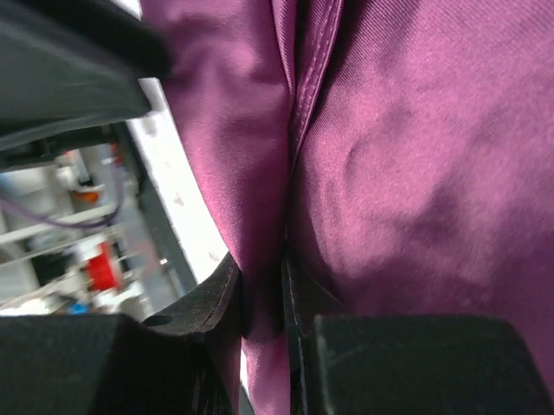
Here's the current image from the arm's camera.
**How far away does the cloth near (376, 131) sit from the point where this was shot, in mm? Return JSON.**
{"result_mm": 90}

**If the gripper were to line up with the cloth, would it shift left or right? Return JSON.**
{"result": "right"}

